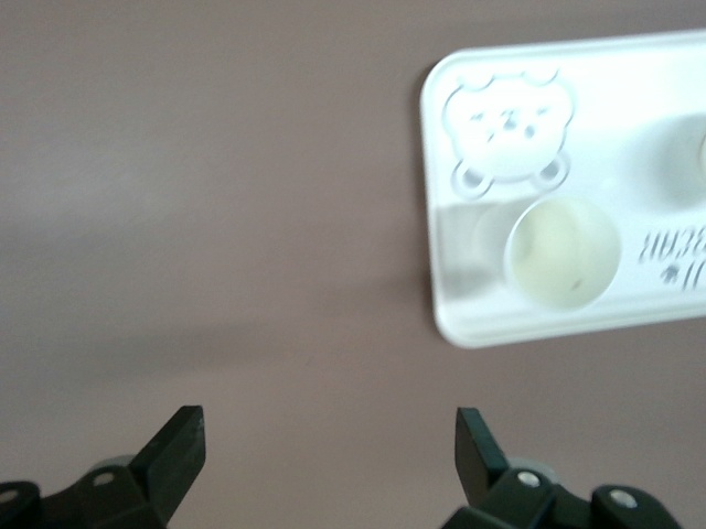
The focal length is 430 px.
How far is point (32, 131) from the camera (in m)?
0.293
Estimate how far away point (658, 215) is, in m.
0.347
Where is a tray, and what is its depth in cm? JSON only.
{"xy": [485, 320], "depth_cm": 34.9}
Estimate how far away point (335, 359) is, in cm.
34.6
